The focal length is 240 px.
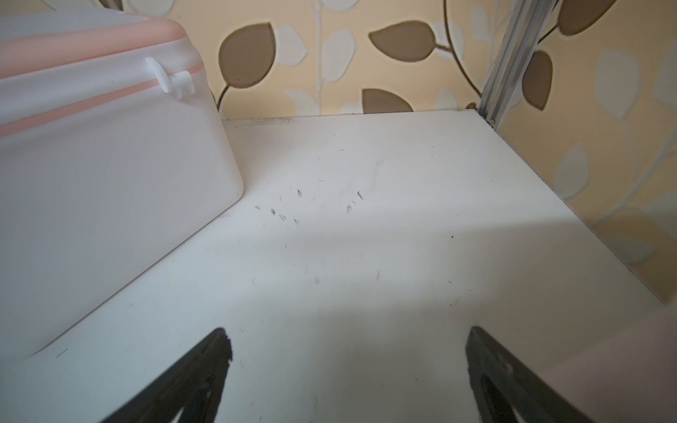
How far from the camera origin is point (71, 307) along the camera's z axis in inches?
6.68

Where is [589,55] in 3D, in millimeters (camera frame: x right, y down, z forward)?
(293, -169, 281)

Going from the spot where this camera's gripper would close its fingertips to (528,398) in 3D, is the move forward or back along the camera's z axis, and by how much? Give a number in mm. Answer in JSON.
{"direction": "back", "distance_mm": 30}

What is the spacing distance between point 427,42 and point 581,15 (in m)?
0.191

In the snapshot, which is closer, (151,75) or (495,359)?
(495,359)

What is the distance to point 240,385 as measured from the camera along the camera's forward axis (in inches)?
6.09

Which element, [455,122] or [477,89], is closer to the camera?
[455,122]

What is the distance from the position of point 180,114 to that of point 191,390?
0.600 ft

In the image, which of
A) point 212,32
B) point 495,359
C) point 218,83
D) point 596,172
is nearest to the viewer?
point 495,359

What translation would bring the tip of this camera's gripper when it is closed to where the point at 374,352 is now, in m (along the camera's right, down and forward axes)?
(0.021, 0.044, 0.071)

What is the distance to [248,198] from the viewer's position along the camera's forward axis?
277 millimetres

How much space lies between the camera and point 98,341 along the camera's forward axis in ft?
0.570

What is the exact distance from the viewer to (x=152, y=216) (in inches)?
7.67

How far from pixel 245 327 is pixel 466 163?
0.315 metres

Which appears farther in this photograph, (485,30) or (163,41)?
(485,30)

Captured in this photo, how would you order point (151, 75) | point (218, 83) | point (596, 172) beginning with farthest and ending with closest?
point (218, 83) > point (596, 172) > point (151, 75)

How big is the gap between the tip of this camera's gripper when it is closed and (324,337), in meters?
0.088

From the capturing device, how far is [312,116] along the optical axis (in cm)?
46.5

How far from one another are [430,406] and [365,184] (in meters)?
0.207

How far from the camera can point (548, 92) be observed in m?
0.342

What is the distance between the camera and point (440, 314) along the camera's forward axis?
0.184 m

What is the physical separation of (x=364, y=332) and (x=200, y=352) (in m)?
0.122

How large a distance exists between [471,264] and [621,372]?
104mm

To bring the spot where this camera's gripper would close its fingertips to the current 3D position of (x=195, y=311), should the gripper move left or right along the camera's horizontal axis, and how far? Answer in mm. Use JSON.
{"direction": "left", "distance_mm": 118}

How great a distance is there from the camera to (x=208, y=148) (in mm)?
214

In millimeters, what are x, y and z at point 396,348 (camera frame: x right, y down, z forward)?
(37, 93, 168)

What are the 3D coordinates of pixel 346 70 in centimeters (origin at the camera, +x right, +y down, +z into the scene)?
(0.5, -23.0, 42.6)
